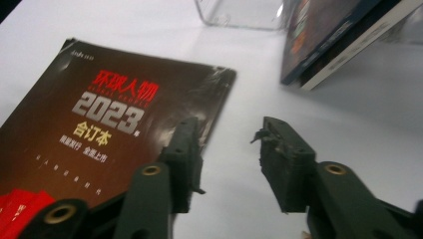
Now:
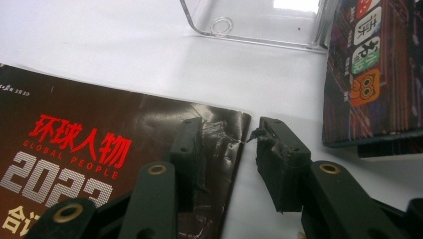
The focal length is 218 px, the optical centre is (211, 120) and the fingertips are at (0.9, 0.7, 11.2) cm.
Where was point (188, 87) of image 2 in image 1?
[198, 56]
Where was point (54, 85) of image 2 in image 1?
[110, 53]
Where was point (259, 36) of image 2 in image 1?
[247, 24]
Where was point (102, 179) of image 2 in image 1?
[138, 107]
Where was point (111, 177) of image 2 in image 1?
[144, 106]
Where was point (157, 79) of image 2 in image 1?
[178, 52]
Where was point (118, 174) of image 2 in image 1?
[148, 104]
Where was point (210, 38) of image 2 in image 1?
[214, 28]
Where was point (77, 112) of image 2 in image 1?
[124, 68]
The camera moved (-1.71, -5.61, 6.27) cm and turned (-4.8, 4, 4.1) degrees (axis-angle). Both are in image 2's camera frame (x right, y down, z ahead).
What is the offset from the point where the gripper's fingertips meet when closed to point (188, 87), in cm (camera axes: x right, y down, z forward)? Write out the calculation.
Same point in image 1: (198, 56)
Lens distortion: small
Without the rotation = (198, 56) rotated by (4.8, -4, -4.1) degrees = (177, 37)
Shift in y = 37 - 87 = -50 px
Pixels from centre = 37 - 120 = -83 px
Depth = (focal length × move down - pixels from centre × move ahead) / shift = (218 × (-5.61) - (-83) × 6.27) / (-50) = (-1222.98 - (-520.41)) / (-50) = -702.57 / (-50) = 14.1 cm
Right of the camera = (x - centre x) × depth / focal length = (188 - 211) × 14.1 / 218 = -1.5 cm
Down from the camera = (y - centre y) × depth / focal length = (87 - 120) × 14.1 / 218 = -2.1 cm
Offset = (right, down, depth) - fingertips = (-1.5, -2.1, 14.1) - (0.9, 0.7, 11.2) = (-2.4, -2.8, 2.9) cm
Would closing now pinch that exact spot? no
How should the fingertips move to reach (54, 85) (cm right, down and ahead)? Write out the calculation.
Same point in image 1: (110, 53)
Lens distortion: small
Without the rotation = (110, 53) rotated by (4.8, -4, -4.1) degrees = (82, 38)
Shift in y = 38 - 85 = -47 px
Pixels from centre = 38 - 120 = -82 px
Depth = (focal length × move down - pixels from centre × move ahead) / shift = (218 × (-5.61) - (-82) × 6.27) / (-47) = (-1222.98 - (-514.14)) / (-47) = -708.84 / (-47) = 15.1 cm
Right of the camera = (x - centre x) × depth / focal length = (54 - 211) × 15.1 / 218 = -10.9 cm
Down from the camera = (y - centre y) × depth / focal length = (85 - 120) × 15.1 / 218 = -2.4 cm
Offset = (right, down, depth) - fingertips = (-10.9, -2.4, 15.1) - (0.9, 0.7, 11.2) = (-11.8, -3.1, 3.9) cm
Would closing now pinch that exact spot? no
